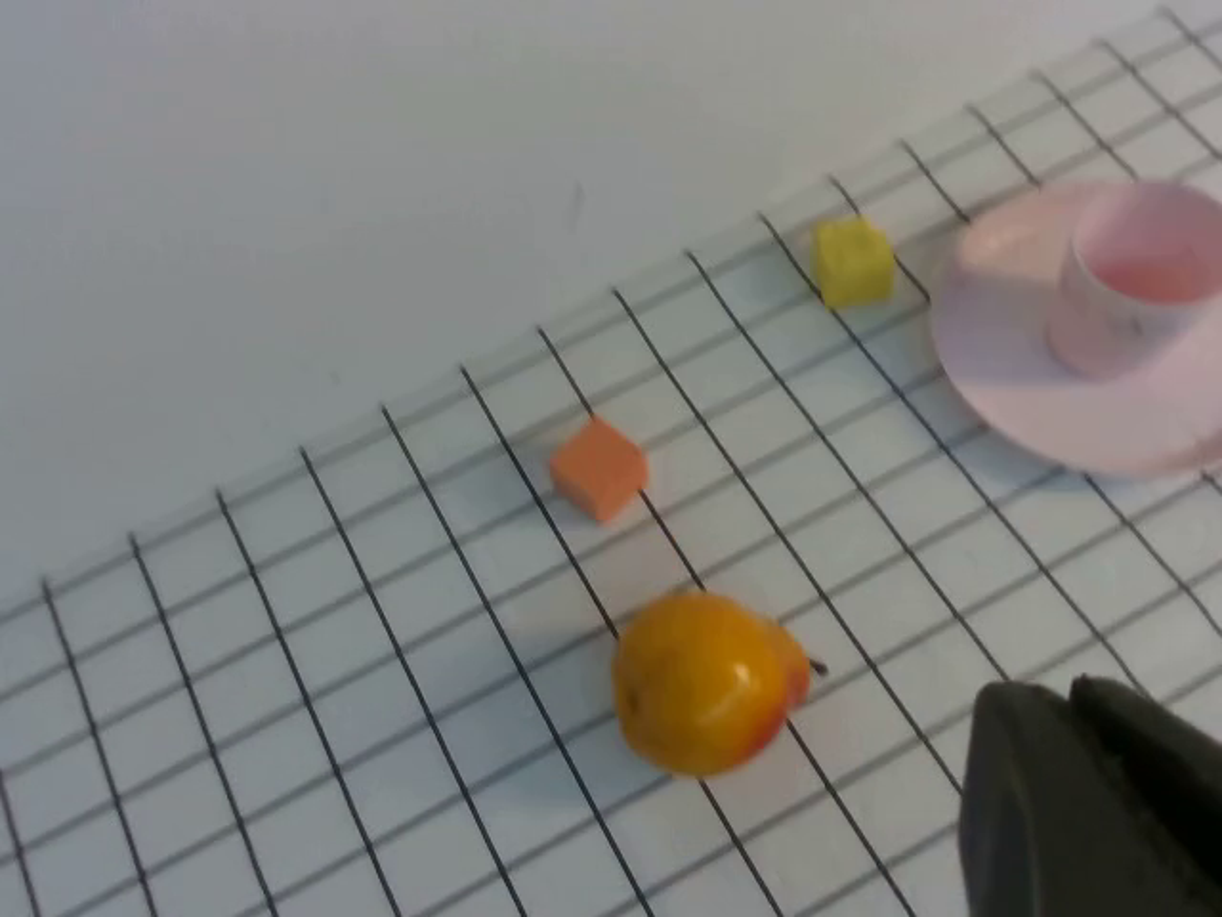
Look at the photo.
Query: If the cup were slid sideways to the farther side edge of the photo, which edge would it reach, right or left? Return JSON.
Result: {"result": "left"}
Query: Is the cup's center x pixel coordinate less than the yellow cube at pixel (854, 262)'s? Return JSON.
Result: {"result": "no"}
